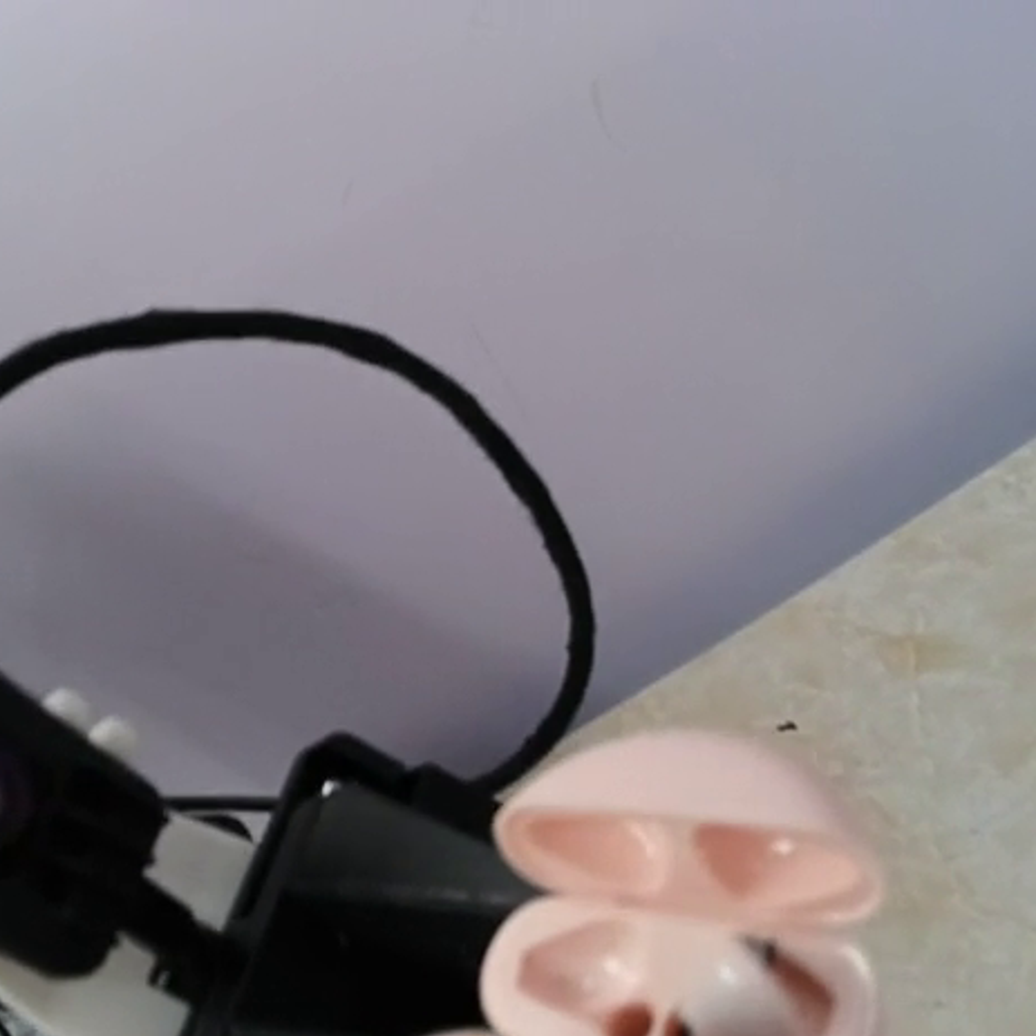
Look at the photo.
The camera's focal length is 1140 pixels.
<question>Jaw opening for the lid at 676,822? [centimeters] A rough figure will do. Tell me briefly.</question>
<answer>For the lid at 676,822, the width is 2 cm.</answer>
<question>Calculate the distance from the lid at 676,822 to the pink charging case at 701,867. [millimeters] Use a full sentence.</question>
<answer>The distance separating the lid at 676,822 and the pink charging case at 701,867 is roughly 7 mm.</answer>
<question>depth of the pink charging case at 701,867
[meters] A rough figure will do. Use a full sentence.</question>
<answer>Relative to the camera, the pink charging case at 701,867 sits at a depth of 0.13 m.</answer>
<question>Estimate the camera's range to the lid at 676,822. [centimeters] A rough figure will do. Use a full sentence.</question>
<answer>The camera sees the lid at 676,822 at a depth of 12 cm.</answer>
